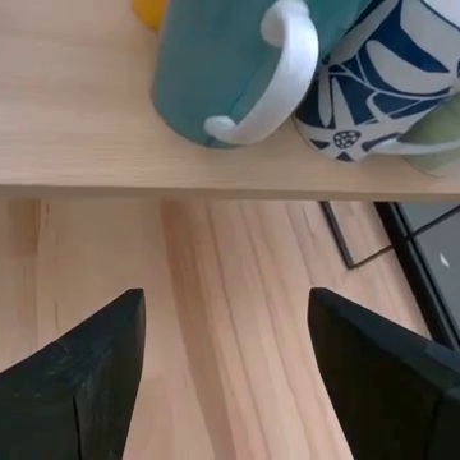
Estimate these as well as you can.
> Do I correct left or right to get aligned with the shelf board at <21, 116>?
left
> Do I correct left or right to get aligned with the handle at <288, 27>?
right
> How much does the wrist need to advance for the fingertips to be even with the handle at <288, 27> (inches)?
3.2
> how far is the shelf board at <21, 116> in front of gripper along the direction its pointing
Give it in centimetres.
13.0
